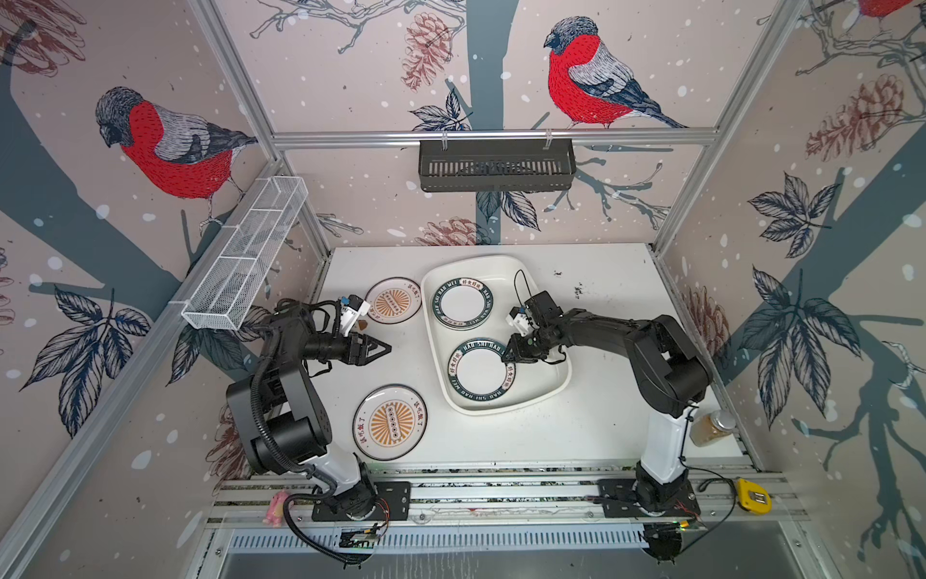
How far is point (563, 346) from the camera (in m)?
0.744
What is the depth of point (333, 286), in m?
1.113
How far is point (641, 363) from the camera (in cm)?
52.3
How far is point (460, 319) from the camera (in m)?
1.017
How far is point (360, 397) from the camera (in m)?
0.899
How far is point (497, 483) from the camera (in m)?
0.781
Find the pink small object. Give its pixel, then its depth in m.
(274, 515), 0.712 m
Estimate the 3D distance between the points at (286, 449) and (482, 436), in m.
0.490
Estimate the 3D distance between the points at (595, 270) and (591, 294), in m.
0.110
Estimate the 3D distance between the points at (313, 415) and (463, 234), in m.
0.866
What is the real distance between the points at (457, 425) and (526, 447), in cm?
17.3
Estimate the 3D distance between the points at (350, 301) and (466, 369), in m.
0.350
